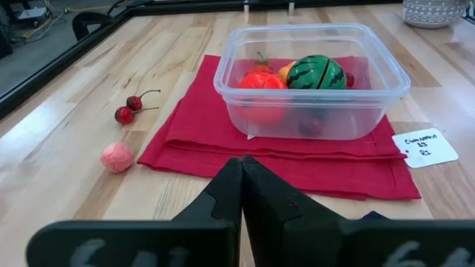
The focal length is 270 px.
If I push the green striped ball from its right side, will it move toward the centre or away from the centre of the photo? toward the centre
Which way, left or right, should a helper shove the green striped ball, as seen by the camera, so the gap between it and the gripper grows? right
